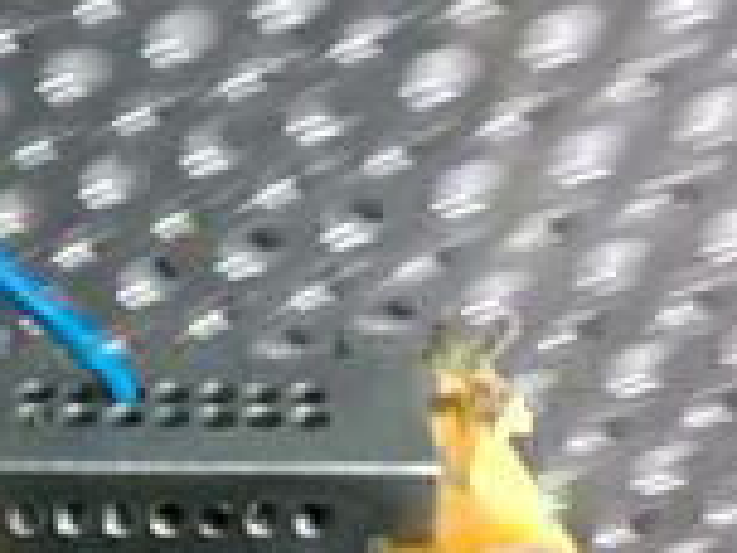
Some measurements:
[request] Q: distance between the connector @ (162, 463) and the spot at pixel (50, 419)?
[reply] They're about 1.2 centimeters apart.
[request] Judging from the image, how far is the spot at pixel (264, 375) from the spot at pixel (540, 487)?
[reply] Roughly 14.9 centimeters in a straight line.
[request] What distance is the connector @ (162, 463) from the camera at?
[reply] It's about 12.2 centimeters away.
[request] What's the distance to the spot at pixel (482, 84) from the camera position?
[reply] Close to 24.6 centimeters.
[request] Is the spot at pixel (540, 487) more distant from the camera than 65 centimeters? Yes or no?
[reply] no
